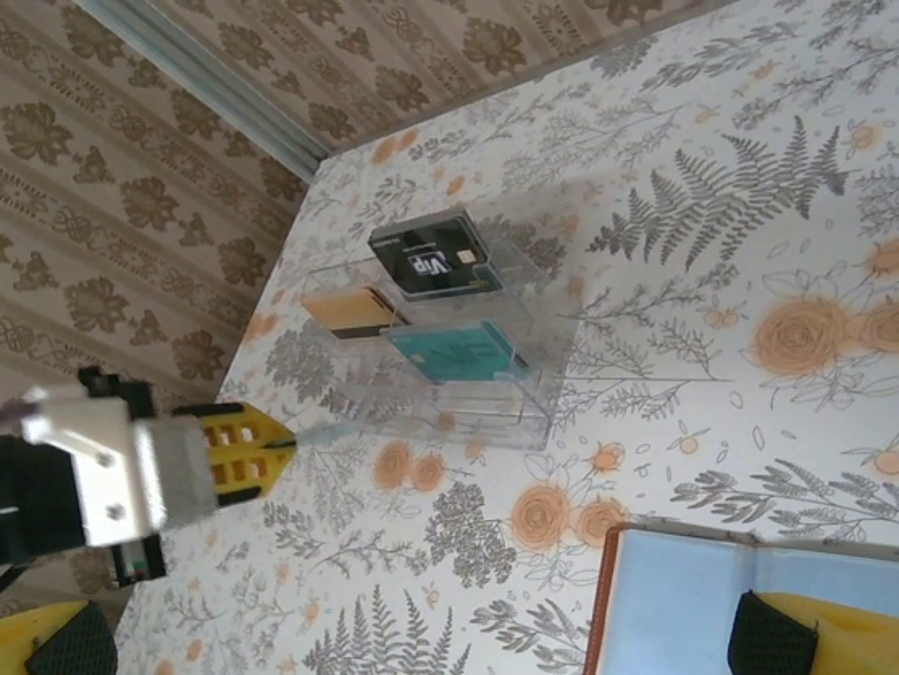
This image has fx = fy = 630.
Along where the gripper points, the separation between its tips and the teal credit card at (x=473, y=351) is 30.2 cm.
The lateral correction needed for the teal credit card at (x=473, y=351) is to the right.
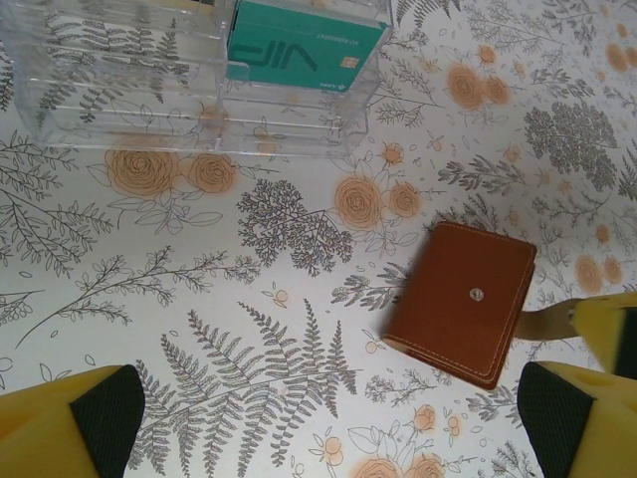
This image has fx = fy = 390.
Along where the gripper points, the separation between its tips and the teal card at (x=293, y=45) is 18.1 cm.
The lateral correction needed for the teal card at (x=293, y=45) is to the left.
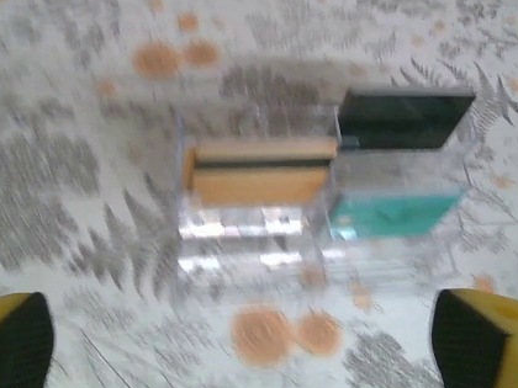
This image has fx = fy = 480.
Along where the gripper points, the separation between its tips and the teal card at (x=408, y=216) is 20.5 cm.
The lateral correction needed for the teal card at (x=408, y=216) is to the right.
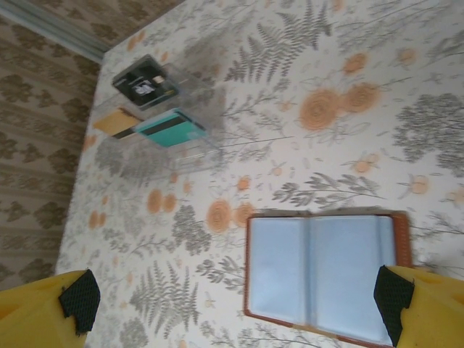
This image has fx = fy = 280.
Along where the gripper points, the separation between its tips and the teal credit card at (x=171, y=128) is 28.7 cm.
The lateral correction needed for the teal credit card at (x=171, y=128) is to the left.
